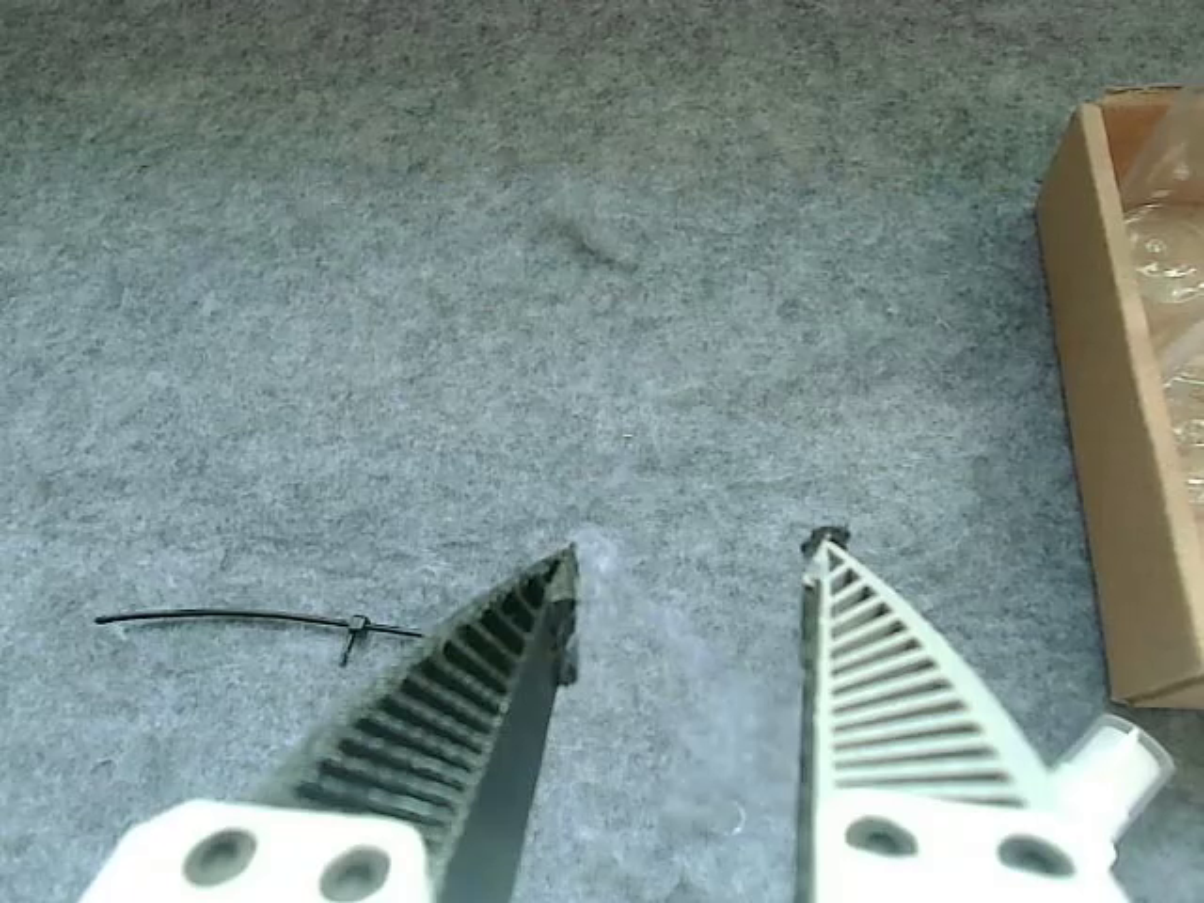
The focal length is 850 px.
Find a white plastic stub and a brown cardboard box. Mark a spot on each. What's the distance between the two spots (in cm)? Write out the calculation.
White plastic stub: at (1125, 764), depth ≈ 18.5 cm
Brown cardboard box: at (1125, 414), depth ≈ 19.6 cm
Difference in the image plane ≈ 7.7 cm
Depth difference = 19.6 - 18.5 = 1.1 cm
Straight-line distance = √(difference in the image plane² + depth difference²) = √(7.7² + 1.1²) = 7.8 cm
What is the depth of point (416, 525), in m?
0.240
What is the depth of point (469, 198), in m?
0.286
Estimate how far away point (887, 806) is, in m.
0.075
